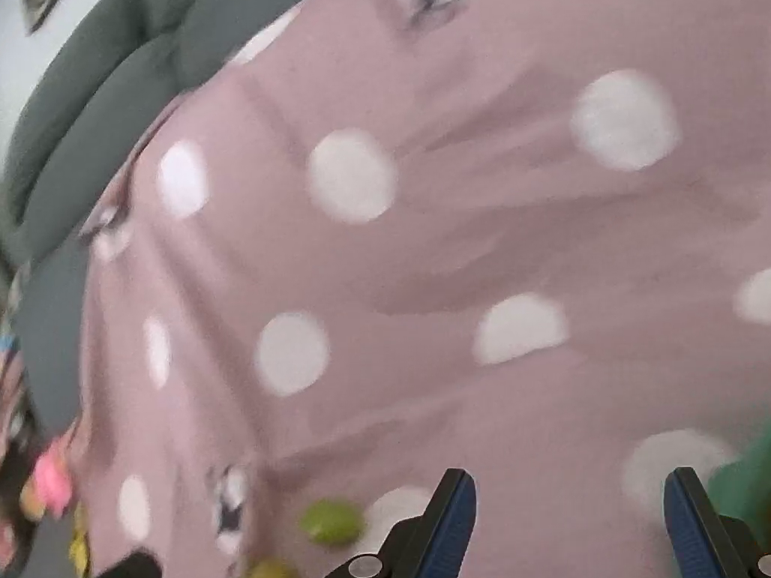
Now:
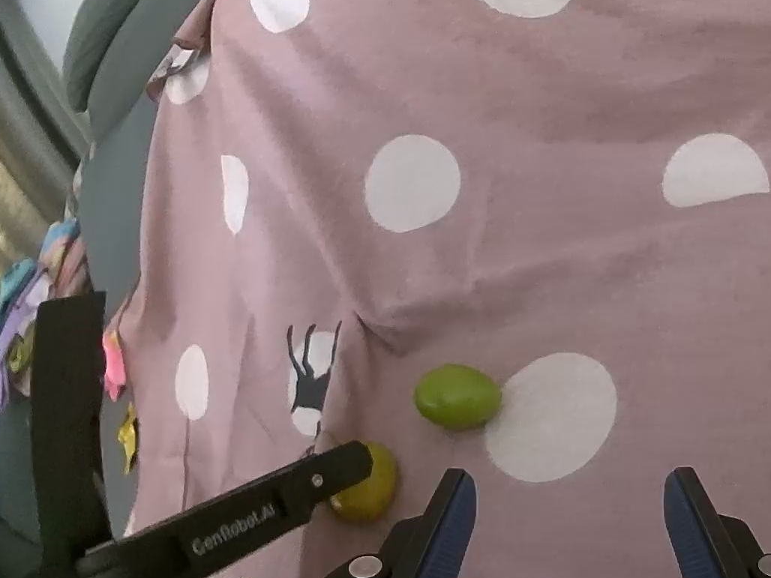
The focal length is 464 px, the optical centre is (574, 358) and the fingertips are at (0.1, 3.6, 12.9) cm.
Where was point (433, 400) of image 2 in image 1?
[316, 525]
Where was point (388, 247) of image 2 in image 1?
[277, 405]
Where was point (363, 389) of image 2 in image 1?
[268, 517]
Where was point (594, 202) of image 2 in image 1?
[425, 364]
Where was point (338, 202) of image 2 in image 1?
[238, 367]
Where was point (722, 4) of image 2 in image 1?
[506, 189]
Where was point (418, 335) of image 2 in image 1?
[303, 475]
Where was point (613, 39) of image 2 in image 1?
[426, 230]
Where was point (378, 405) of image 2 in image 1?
[279, 529]
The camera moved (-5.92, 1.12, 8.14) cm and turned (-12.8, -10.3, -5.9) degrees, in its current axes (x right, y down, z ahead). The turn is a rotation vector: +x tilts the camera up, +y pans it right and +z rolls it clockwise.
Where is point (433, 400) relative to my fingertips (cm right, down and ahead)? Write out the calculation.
In image 1: (316, 525)
Lens distortion: too large to triangulate
Depth by eye ≈ 22.0 cm
Right of the camera ≈ -6.9 cm
Down from the camera ≈ 2.1 cm
Offset = (right, down, depth) − fingertips = (-6.9, 2.1, 22.0) − (0.1, 3.6, 12.9) = (-7.0, -1.5, 9.1) cm
Is that point where the fingertips would close? no
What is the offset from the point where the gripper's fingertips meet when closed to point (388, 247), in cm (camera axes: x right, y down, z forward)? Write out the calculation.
In image 1: (277, 405)
Lens distortion: too large to triangulate
Depth by eye ≈ 27.3 cm
Right of the camera ≈ -11.9 cm
Down from the camera ≈ -7.1 cm
Offset = (right, down, depth) − fingertips = (-11.9, -7.1, 27.3) − (0.1, 3.6, 12.9) = (-12.0, -10.7, 14.4) cm
Is that point where the fingertips would close? no
